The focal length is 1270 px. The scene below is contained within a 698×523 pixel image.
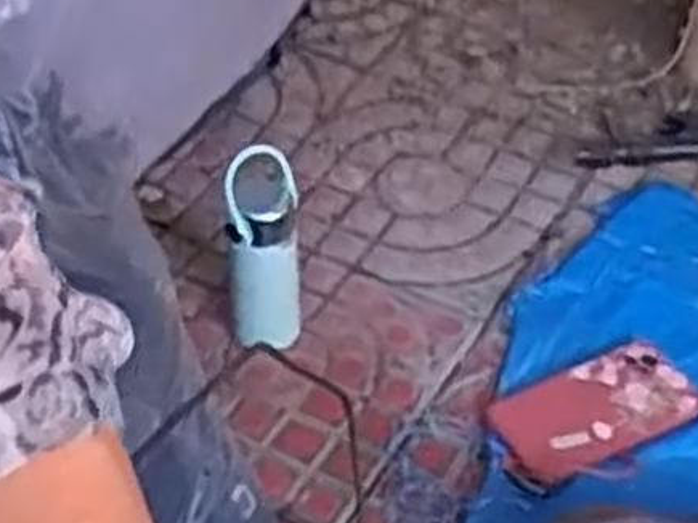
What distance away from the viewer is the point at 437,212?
3.880 feet

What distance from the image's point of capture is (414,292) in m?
1.10

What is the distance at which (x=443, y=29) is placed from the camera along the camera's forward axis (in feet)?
4.62

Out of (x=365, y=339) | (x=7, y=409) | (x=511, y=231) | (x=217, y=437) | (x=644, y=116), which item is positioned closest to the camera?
(x=7, y=409)

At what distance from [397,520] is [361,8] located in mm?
721

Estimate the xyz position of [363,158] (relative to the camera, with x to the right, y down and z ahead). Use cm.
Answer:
(1.4, -10.3, 126.2)

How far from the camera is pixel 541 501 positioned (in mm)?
903

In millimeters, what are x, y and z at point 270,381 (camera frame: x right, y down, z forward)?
(-62, 95, 1002)

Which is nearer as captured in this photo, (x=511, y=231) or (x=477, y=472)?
(x=477, y=472)

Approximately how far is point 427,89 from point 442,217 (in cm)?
20.4

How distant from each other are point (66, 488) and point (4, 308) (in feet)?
0.17

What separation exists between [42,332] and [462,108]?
990 millimetres

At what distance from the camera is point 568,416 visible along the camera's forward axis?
0.97 m

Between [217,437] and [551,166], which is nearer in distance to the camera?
[217,437]

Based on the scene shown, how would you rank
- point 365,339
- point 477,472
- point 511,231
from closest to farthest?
point 477,472, point 365,339, point 511,231

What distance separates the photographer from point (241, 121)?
1290 millimetres

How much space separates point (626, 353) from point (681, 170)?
10.13 inches

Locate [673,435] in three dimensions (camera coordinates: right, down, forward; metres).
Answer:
(0.246, 0.132, 0.984)

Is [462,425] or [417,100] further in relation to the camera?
[417,100]

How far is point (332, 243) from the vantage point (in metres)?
1.15

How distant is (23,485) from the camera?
0.32m

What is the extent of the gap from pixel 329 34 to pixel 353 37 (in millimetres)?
28

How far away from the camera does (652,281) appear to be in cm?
111.0
